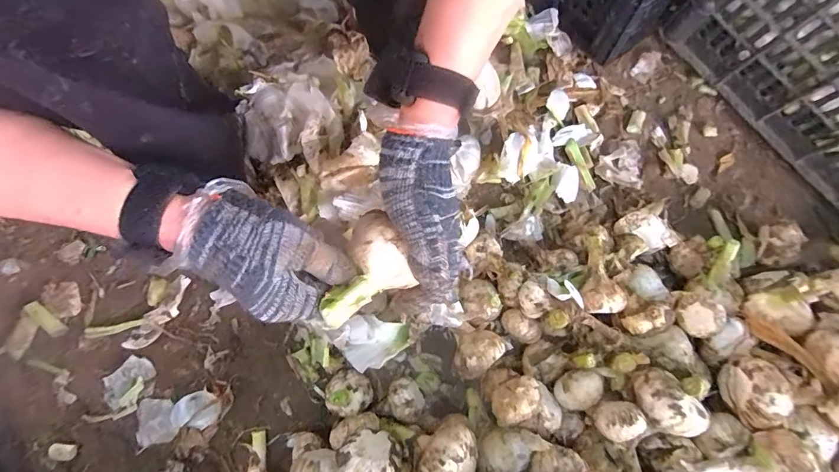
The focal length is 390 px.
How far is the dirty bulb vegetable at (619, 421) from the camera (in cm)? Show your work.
Endpoints: (593, 421), (647, 421)
True size ≈ 5.0 cm
Size in the image = 647 − 593 = 54 px
Depth = focal length × true size ÷ size in the image = 390 × 5.0 ÷ 54 = 36.1 cm
